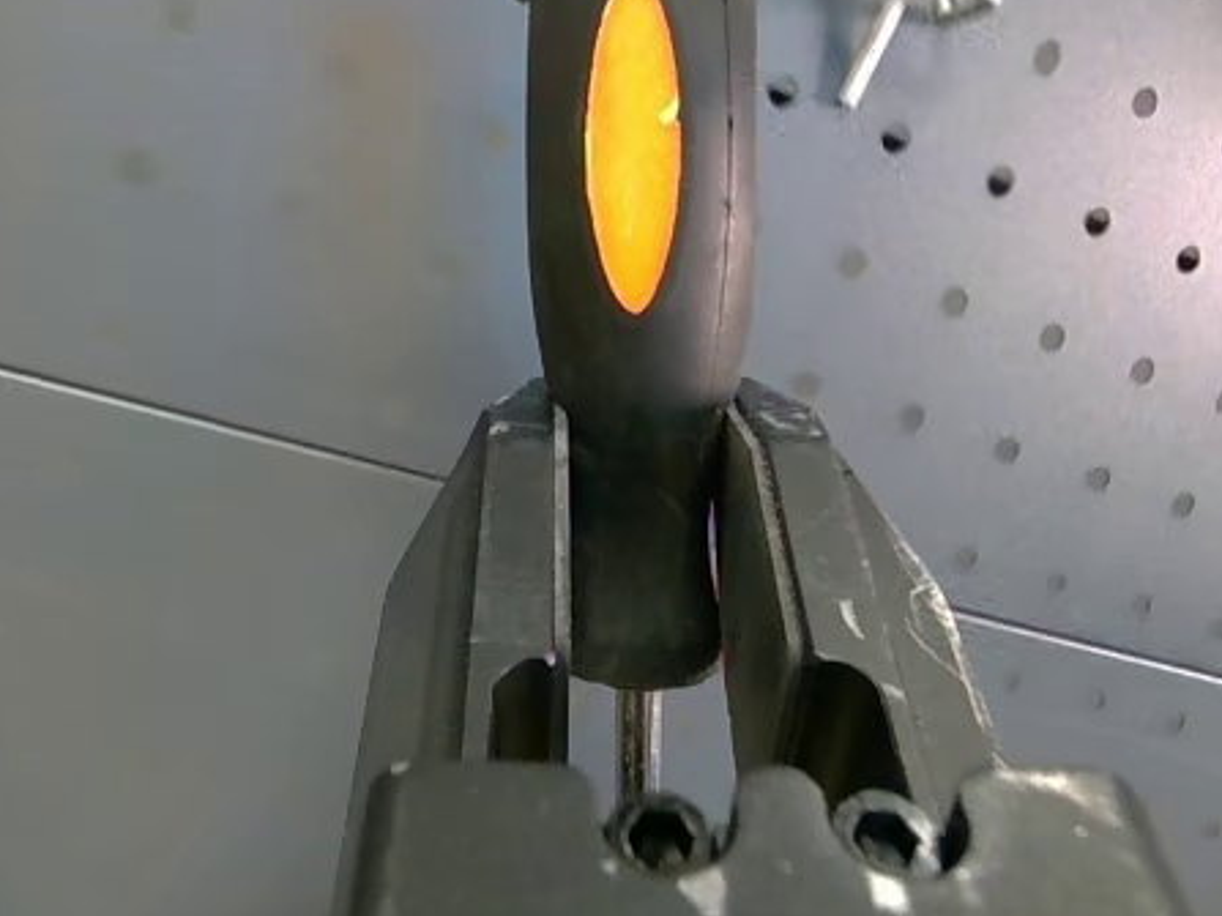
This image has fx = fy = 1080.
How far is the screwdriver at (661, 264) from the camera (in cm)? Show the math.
Physical size ≈ 2.4 cm
Endpoints: (532, 266), (754, 264)
Size in pixels = √((754 − 532)² + (266 − 264)²) = 222 px
Distance = focal length × physical size ÷ size in pixels = 1080 × 2.4 ÷ 222 = 11.7 cm
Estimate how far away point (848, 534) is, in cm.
9.4
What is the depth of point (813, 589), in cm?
8.7
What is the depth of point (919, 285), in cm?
20.9
